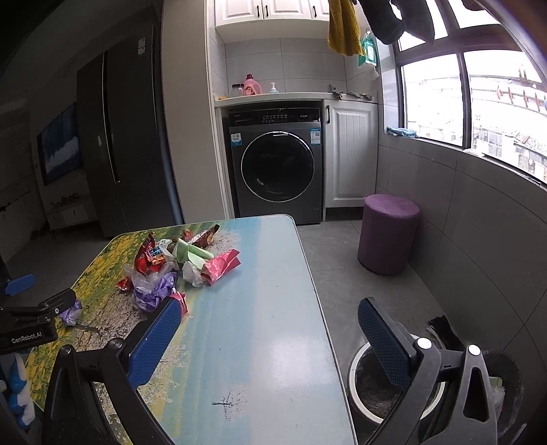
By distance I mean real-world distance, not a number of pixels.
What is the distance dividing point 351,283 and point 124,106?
1884 mm

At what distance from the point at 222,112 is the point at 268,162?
46.9cm

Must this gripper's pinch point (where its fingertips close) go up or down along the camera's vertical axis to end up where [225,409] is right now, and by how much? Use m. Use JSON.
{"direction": "down", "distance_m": 0.149}

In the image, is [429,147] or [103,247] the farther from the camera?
[103,247]

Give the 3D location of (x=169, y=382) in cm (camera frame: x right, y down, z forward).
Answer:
(-12.5, 17.8, 19.3)

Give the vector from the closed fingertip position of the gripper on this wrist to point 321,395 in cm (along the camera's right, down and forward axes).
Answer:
(5.5, 13.4, 4.7)

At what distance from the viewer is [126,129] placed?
44.14 inches

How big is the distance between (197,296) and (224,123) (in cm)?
124.3

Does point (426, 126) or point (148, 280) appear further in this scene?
point (426, 126)

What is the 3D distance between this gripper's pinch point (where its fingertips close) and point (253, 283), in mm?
230

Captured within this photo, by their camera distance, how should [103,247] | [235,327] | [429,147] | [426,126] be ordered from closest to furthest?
1. [235,327]
2. [429,147]
3. [426,126]
4. [103,247]

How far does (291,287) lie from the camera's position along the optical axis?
1.104 feet

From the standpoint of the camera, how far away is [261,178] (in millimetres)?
1360

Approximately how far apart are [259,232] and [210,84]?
1102mm

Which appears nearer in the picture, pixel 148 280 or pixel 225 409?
pixel 225 409

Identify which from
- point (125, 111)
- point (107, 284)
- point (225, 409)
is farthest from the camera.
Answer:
point (125, 111)

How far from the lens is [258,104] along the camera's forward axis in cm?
116.3

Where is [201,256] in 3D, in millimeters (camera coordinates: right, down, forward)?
(-138, 37, 405)

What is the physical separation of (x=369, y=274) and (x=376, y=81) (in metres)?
1.285

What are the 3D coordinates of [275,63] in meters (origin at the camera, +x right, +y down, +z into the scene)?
(0.052, -1.604, 1.430)

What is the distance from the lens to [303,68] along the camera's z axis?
1.452 m

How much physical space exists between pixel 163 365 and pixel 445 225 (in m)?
1.080

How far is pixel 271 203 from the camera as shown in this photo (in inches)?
56.89

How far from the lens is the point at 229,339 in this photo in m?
0.255

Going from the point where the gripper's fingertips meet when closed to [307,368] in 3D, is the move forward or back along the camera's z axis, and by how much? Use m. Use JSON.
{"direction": "forward", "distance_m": 0.082}

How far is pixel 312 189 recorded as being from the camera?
1398mm

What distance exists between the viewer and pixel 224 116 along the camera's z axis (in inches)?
46.96
